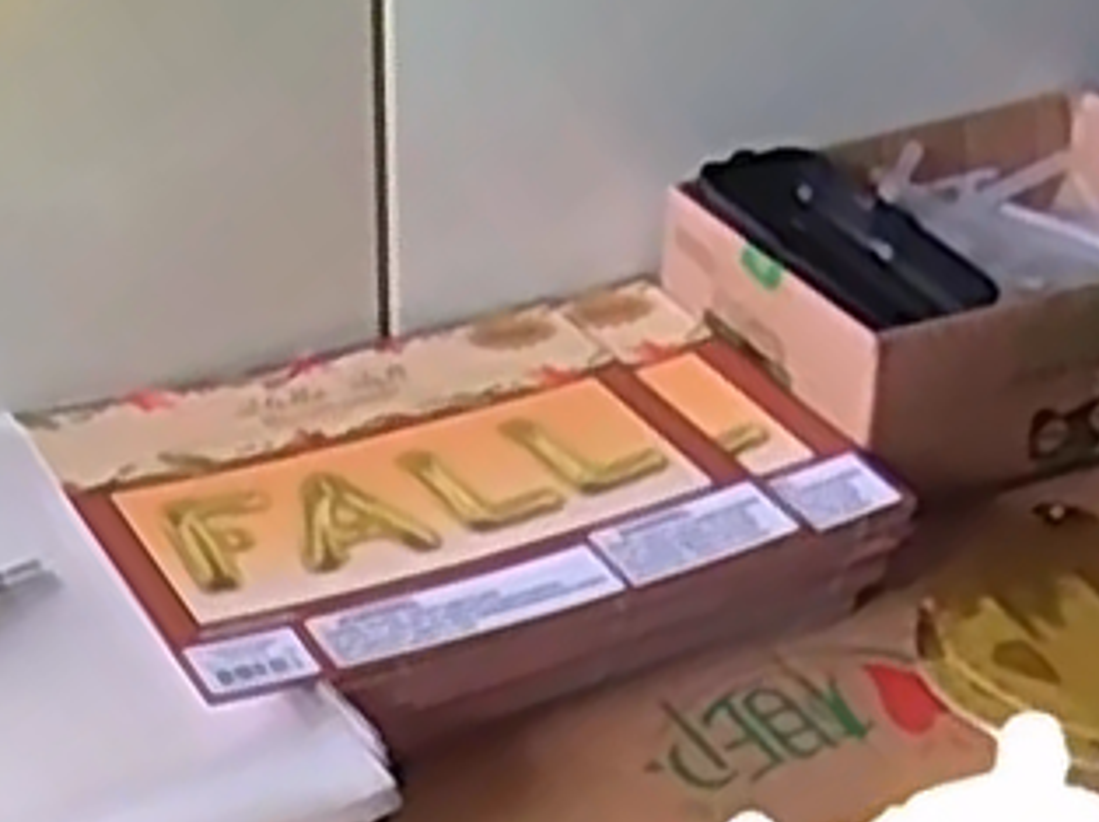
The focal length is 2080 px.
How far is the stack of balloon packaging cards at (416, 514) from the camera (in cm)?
65.6
